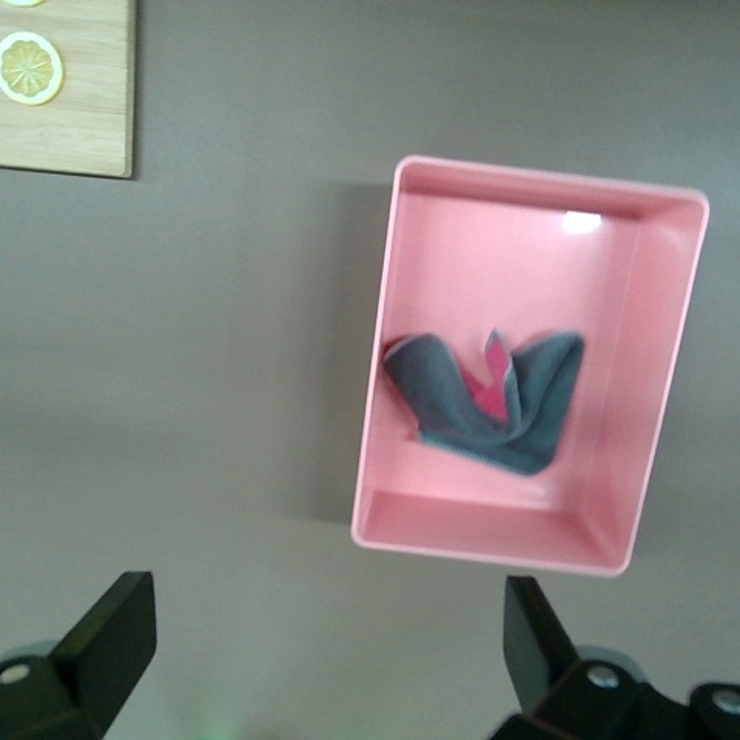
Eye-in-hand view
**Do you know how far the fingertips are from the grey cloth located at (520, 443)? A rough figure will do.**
about 43 centimeters

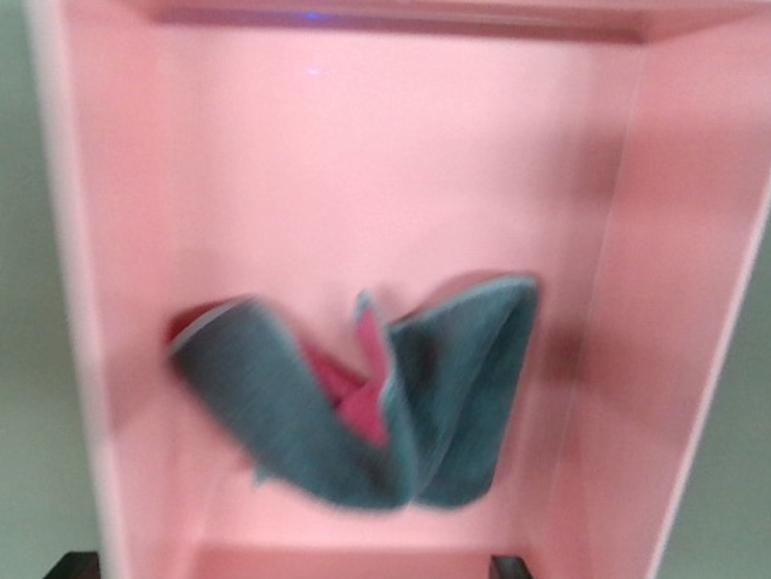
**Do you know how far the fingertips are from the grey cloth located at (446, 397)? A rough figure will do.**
about 19 centimeters

